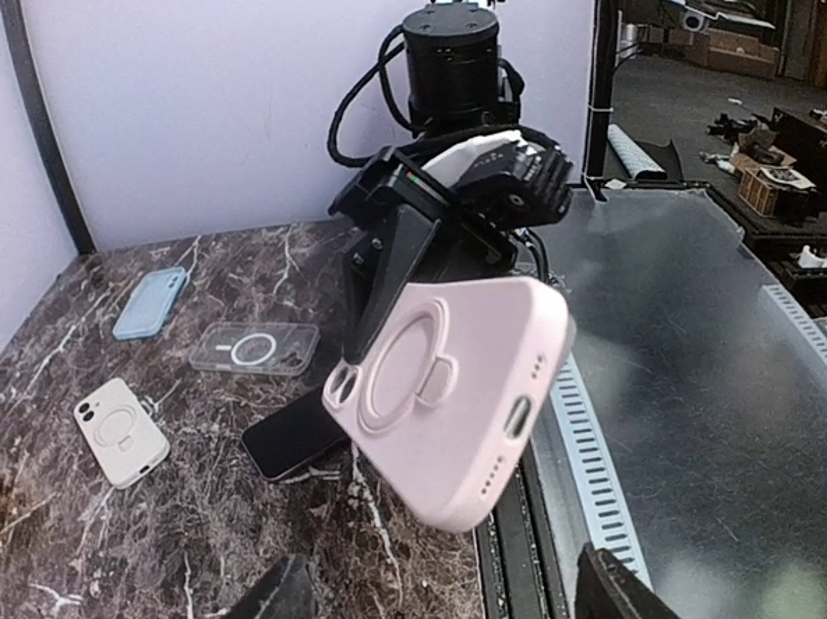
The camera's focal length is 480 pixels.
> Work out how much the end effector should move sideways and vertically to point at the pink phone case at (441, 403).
0.0 in to the left / 0.3 in up
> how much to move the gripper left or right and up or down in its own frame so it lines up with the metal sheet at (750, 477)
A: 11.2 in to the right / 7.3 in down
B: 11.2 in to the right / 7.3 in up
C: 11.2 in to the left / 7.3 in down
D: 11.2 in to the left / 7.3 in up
A
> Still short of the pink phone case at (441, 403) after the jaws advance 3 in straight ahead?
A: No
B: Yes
A
